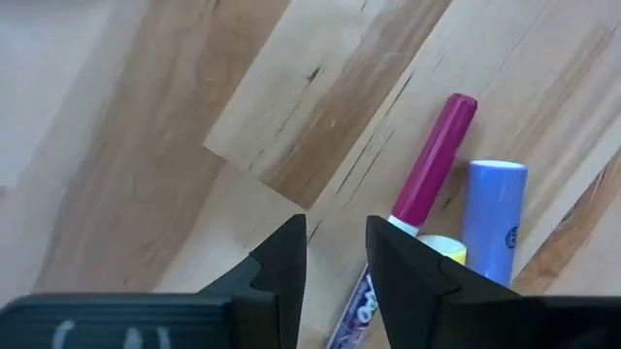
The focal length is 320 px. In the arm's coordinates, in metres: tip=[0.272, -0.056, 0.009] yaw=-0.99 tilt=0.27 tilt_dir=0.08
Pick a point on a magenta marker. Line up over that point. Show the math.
Magenta marker: pixel (434, 159)
Where the gripper would land: (337, 227)
Error right in the picture ≈ 0.031 m
Error up in the picture ≈ 0.026 m
Picture right, in the arm's axes = (cos(yaw), sin(yaw)) = (cos(-0.99), sin(-0.99)) = (0.549, -0.836)
Picture up, in the arm's axes = (-sin(yaw), cos(yaw)) = (0.836, 0.549)
Move = error right · picture right + error up · picture up = 0.031 · (0.549, -0.836) + 0.026 · (0.836, 0.549) = (0.039, -0.012) m
Target = tip + move = (0.272, -0.056) + (0.039, -0.012) = (0.311, -0.068) m
Distance to move = √(0.039² + (-0.012)²) = 0.041 m
Already lined up (within 0.02 m)? 0.041 ≥ 0.02, so no
